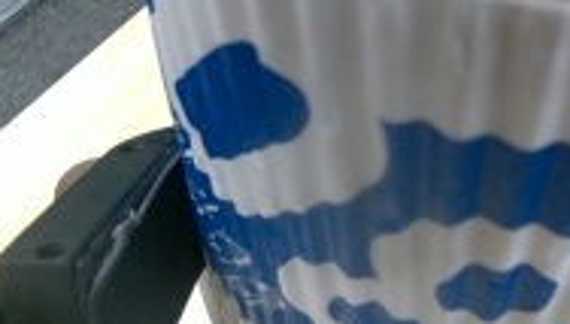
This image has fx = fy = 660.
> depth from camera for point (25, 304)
7.2 cm
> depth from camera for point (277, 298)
7.3 cm
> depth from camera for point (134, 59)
51.8 cm
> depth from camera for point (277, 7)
4.6 cm
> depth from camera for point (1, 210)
45.3 cm
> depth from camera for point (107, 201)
8.0 cm
